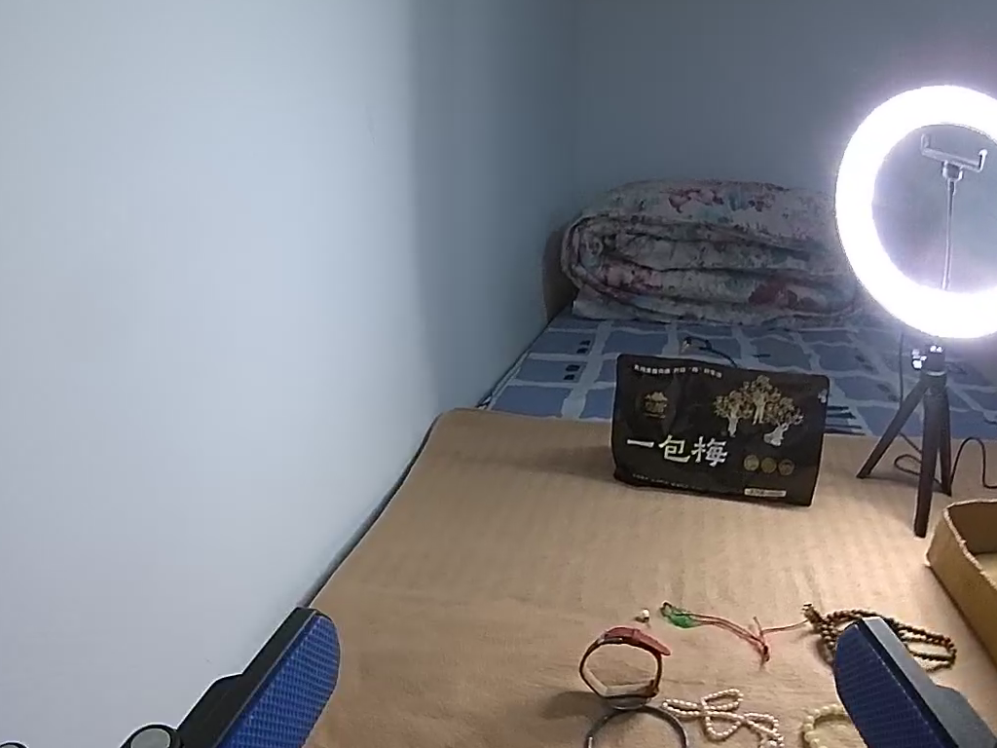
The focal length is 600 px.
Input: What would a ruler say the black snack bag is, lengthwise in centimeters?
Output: 23.6
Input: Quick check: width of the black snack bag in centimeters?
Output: 14.6
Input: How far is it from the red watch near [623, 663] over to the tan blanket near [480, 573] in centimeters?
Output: 16.7
